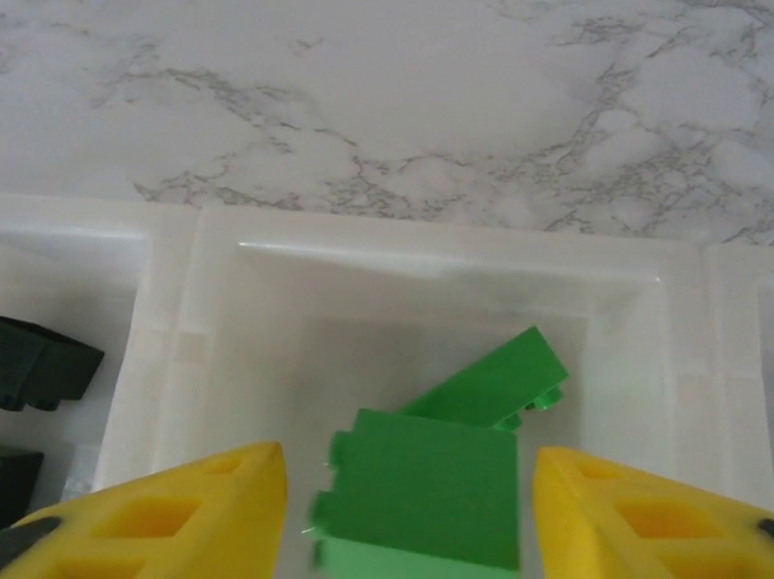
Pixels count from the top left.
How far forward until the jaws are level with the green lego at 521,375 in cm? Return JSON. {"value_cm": 5.8}
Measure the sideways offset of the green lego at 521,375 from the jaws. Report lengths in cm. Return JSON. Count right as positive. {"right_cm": 3.4}
